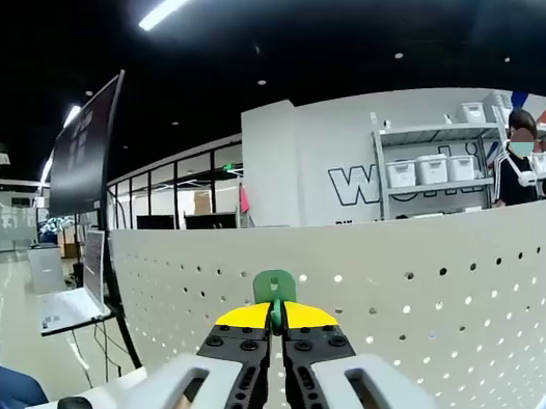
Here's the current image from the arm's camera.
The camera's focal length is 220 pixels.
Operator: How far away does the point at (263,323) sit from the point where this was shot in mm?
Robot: 85 mm
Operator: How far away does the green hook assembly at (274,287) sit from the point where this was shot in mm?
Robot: 119 mm
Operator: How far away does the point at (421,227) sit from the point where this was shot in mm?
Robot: 120 mm
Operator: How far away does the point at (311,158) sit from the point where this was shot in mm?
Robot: 2677 mm
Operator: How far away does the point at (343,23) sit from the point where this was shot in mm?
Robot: 1470 mm
